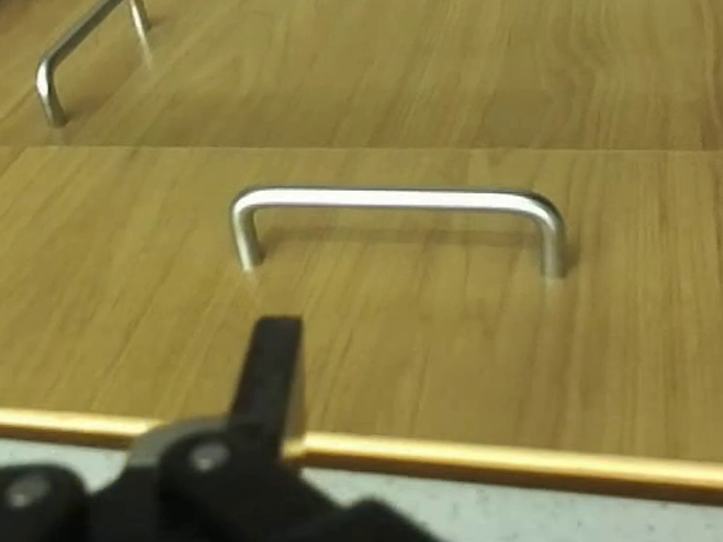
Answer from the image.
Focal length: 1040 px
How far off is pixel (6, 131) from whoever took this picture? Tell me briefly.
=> I'd estimate 0.459 m.
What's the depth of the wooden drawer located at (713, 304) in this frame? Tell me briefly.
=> Roughly 0.279 m.
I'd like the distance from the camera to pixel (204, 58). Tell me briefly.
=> I'd say 0.503 m.
